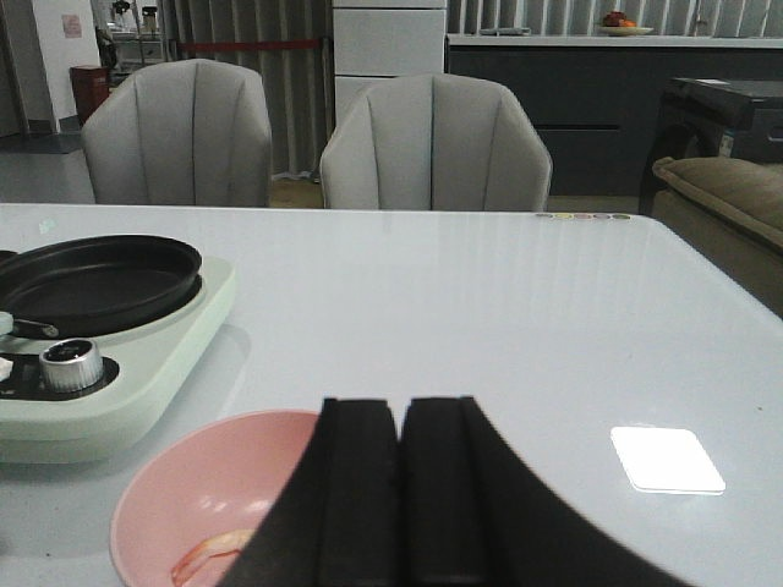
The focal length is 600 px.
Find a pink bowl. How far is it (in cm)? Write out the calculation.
Location: (215, 482)
Endpoints: (180, 441), (240, 527)
Size in pixels = √((240 − 180)² + (527 − 441)²) = 105 px
Actual size ≈ 5.7 cm
Depth = focal length × actual size / size in pixels = 600 × 5.7 / 105 = 32.6 cm
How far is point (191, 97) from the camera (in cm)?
159.5
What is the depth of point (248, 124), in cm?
151.5
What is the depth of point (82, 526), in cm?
34.6
